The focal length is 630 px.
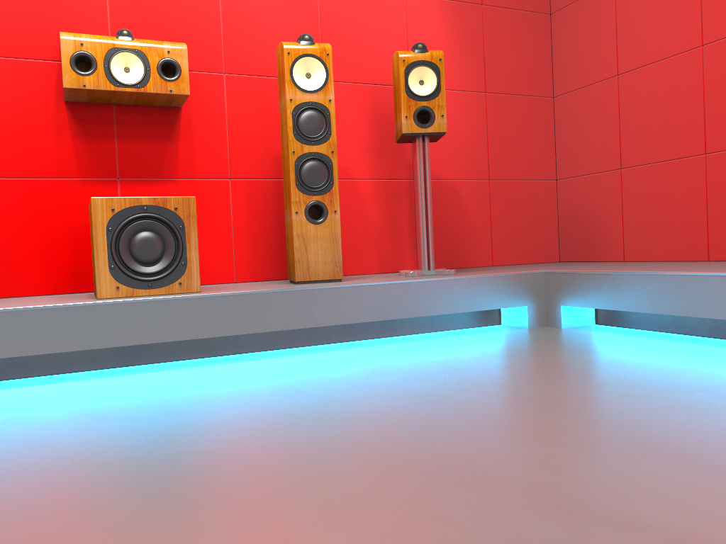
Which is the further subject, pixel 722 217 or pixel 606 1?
pixel 606 1

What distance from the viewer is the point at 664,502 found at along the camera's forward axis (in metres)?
0.89

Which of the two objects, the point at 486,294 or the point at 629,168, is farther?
the point at 629,168

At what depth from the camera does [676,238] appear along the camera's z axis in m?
3.10

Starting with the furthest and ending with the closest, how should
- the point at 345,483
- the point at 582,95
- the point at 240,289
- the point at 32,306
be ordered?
the point at 582,95 > the point at 240,289 > the point at 32,306 > the point at 345,483

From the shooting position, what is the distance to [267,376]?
196 cm

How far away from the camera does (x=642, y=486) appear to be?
3.13 feet

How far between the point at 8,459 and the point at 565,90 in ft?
11.3

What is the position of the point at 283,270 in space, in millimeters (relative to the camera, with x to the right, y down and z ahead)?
(-396, -9, 3123)

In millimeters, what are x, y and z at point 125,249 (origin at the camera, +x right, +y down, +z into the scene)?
(-851, -80, 2249)

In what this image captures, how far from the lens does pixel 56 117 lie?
2.69 m

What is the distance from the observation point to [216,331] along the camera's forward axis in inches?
86.7

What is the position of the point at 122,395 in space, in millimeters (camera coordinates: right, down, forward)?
(-682, 350, 1781)

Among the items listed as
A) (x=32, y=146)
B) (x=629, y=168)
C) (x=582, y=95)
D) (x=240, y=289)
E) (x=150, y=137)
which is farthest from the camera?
(x=582, y=95)

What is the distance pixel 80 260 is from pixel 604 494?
8.00 feet

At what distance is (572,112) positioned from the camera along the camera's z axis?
12.1 ft

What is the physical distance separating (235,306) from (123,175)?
101 cm

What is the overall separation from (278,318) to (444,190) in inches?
61.3

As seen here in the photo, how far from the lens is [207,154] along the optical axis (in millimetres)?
2963

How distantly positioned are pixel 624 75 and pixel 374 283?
6.33 feet

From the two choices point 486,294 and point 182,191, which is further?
point 182,191

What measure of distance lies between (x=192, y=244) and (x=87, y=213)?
72 cm

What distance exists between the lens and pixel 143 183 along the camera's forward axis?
2846 mm
